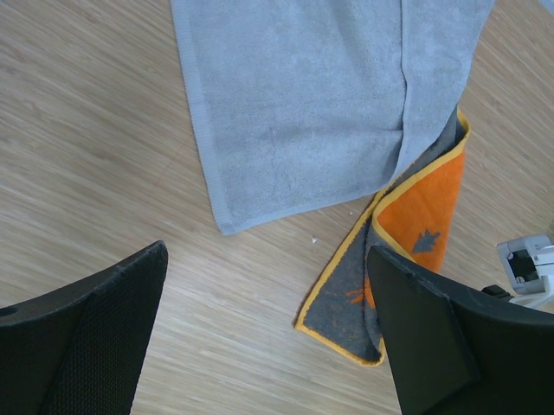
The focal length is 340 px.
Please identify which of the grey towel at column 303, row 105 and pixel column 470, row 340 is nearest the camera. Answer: pixel column 470, row 340
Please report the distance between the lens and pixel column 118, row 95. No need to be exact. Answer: 30 cm
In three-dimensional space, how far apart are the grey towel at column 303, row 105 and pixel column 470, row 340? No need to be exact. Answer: 31 cm
